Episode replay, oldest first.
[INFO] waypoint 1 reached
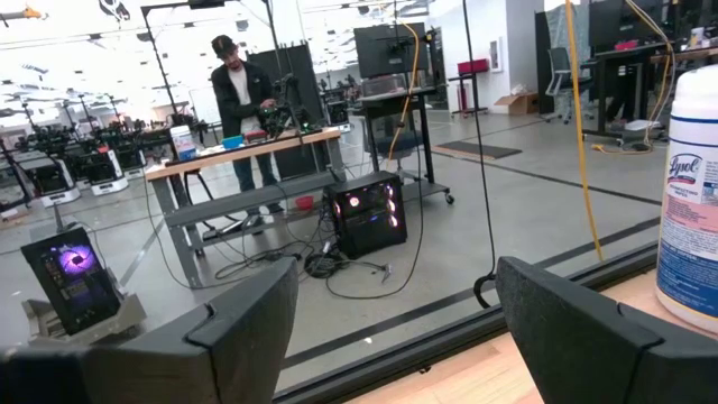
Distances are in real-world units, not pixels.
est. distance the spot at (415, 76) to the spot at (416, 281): 1.33 meters
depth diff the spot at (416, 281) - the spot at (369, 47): -0.36 meters
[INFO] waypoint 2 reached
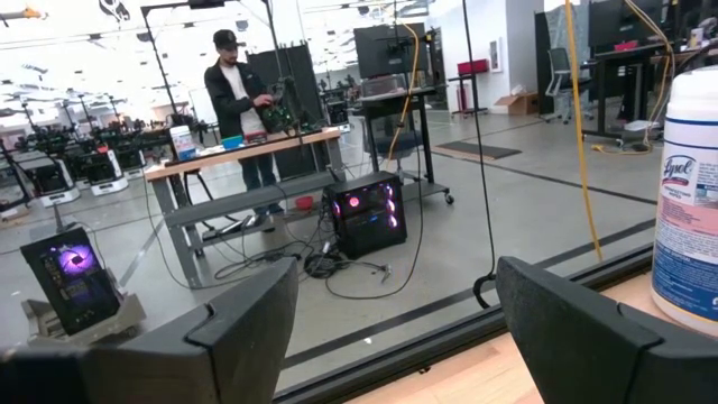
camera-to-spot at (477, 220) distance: 2.27 meters
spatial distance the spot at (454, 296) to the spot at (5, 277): 3.12 meters
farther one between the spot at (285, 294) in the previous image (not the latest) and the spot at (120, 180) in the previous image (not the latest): the spot at (120, 180) in the previous image (not the latest)
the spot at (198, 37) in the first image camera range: 3.63 meters
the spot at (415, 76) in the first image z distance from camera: 2.37 meters
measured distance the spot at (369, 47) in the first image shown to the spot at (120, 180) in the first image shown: 3.18 meters
